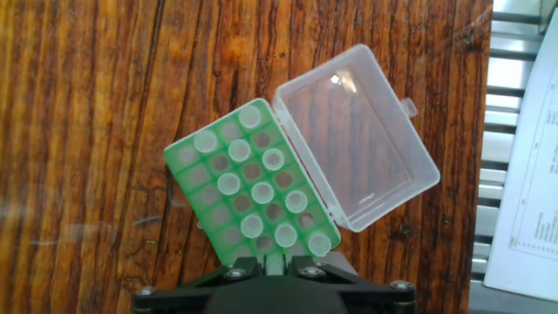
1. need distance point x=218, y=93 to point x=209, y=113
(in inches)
0.9 in
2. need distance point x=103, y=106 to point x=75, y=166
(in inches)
2.8 in
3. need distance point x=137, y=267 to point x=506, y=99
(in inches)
17.0 in
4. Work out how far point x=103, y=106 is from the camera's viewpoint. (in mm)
423 mm
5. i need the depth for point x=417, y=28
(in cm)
42.0 cm
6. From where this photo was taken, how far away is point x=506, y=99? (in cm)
42.1 cm
